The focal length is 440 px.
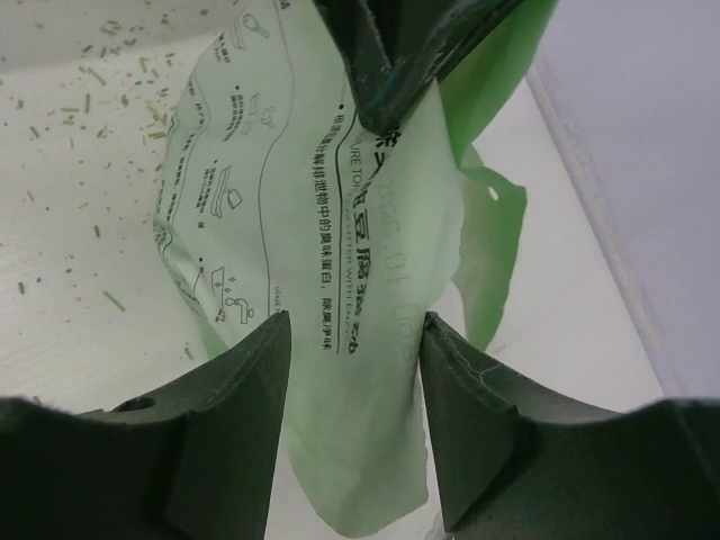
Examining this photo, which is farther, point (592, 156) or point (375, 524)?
point (592, 156)

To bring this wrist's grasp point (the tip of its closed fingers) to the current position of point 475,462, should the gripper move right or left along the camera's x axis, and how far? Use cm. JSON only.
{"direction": "right", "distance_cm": 2.3}

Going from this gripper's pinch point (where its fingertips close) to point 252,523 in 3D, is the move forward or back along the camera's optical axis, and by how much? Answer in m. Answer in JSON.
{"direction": "back", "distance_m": 0.056}

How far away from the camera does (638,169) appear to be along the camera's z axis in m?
0.487

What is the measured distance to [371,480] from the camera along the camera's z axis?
14.0cm

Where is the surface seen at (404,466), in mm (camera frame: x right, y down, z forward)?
(14, 61, 136)

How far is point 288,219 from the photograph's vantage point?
176mm

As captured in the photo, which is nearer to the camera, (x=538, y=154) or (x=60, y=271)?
(x=60, y=271)

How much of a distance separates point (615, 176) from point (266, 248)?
0.479 m

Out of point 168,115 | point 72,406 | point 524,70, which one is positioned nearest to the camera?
point 524,70

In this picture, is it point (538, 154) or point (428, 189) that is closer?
point (428, 189)

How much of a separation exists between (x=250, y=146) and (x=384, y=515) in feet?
0.511

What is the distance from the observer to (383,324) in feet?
0.463

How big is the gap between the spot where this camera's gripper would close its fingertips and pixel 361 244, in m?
0.027

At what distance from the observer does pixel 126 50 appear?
297mm

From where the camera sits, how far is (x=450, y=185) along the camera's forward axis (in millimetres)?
143

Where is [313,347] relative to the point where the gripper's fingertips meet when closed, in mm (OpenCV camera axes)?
(-16, 12, 18)

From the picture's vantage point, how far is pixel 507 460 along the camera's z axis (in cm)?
6.2

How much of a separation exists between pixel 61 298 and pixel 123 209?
0.065 meters

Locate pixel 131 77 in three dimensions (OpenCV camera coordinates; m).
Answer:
(-0.155, -0.132, 0.295)

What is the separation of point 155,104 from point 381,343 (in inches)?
10.15

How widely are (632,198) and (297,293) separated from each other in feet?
1.578

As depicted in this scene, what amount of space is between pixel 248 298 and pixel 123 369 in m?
0.129

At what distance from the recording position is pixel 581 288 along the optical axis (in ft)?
1.671

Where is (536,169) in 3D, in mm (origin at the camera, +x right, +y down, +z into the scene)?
(206, -119, 510)

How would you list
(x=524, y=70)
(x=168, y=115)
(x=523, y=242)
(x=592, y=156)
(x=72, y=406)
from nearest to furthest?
(x=524, y=70) → (x=72, y=406) → (x=168, y=115) → (x=523, y=242) → (x=592, y=156)

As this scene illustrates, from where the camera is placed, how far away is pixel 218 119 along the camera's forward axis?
0.701 ft
